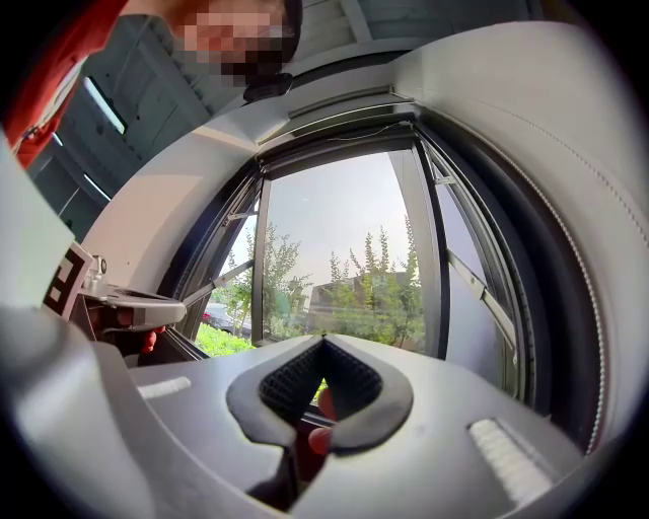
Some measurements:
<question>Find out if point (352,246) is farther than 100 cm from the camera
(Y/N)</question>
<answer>N.</answer>
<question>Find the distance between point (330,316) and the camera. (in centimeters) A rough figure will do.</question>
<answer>Maybe 51 cm.</answer>
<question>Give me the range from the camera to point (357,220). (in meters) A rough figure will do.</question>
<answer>Roughly 0.51 m.</answer>
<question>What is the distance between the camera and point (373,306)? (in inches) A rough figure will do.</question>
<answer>18 in.</answer>
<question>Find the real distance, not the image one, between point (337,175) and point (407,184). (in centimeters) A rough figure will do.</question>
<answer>Just about 26 cm.</answer>
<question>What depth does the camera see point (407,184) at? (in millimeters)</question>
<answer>Close to 466 mm.</answer>
